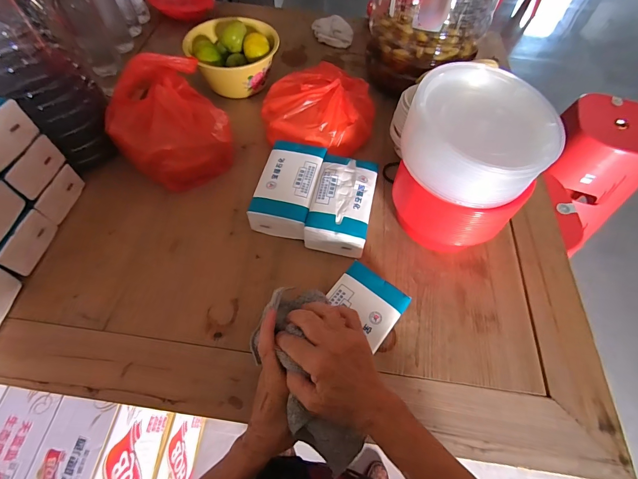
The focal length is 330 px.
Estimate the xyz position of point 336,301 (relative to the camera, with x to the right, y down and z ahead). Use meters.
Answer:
(0.021, 0.077, 0.409)

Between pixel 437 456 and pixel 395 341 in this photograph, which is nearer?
pixel 437 456

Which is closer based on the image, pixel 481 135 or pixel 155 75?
pixel 481 135

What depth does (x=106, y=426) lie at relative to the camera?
0.60 m

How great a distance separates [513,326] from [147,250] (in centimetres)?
54.5

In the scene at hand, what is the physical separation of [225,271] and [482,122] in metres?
0.40

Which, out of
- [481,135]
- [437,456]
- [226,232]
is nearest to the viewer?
[437,456]

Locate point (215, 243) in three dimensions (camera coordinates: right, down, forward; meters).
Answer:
(-0.162, 0.006, 0.514)

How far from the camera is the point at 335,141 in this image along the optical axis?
1.861 ft

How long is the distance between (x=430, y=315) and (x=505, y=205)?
0.576 feet

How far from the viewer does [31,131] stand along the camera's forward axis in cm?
45.7

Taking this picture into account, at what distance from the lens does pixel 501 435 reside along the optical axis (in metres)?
0.39

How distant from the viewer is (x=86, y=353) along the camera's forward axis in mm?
427

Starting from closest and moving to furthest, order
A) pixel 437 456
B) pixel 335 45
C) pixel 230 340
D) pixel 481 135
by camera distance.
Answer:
pixel 437 456
pixel 481 135
pixel 230 340
pixel 335 45

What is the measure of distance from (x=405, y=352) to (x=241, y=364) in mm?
216

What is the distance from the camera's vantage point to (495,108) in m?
0.39

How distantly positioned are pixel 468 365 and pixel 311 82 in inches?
20.22

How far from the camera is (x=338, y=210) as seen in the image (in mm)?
477

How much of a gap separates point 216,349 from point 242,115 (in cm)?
49.8

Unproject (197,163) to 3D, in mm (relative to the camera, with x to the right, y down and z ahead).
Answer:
(-204, -127, 550)

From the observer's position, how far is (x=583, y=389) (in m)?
0.41

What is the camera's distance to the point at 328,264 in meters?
0.50

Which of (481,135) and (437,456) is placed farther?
(481,135)
